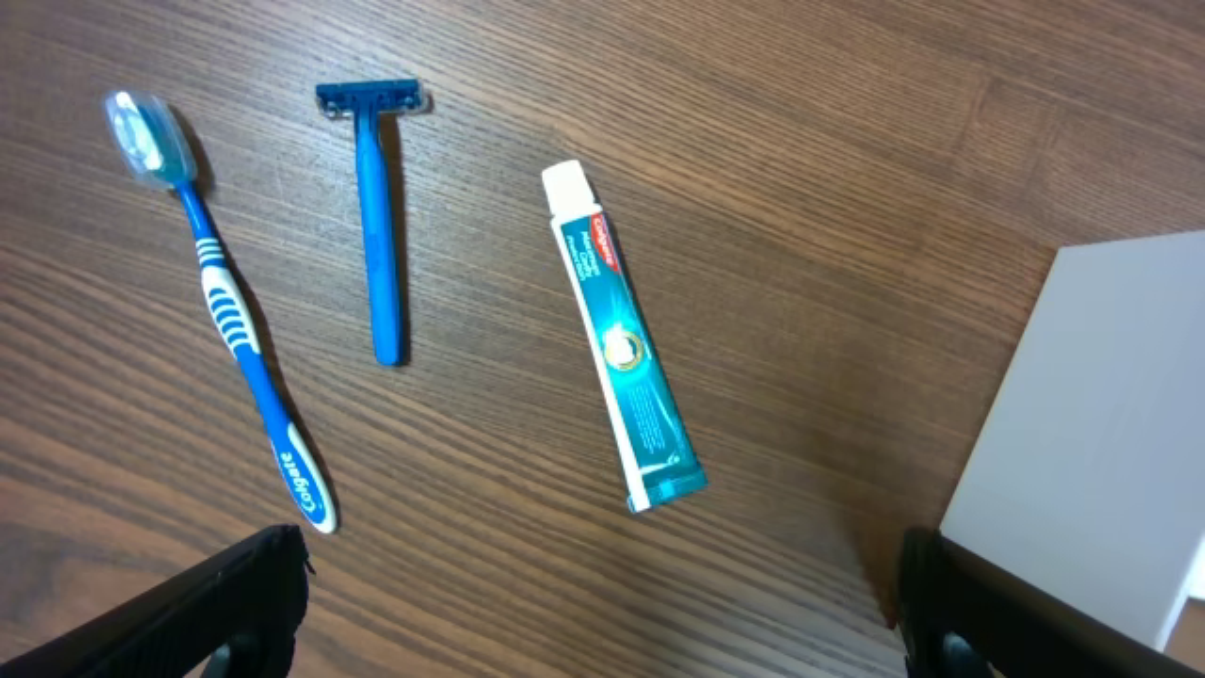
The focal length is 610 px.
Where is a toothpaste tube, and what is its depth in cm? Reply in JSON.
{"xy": [663, 471], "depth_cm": 25.4}
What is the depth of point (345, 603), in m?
0.260
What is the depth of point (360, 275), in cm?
25.1
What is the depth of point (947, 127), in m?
0.257
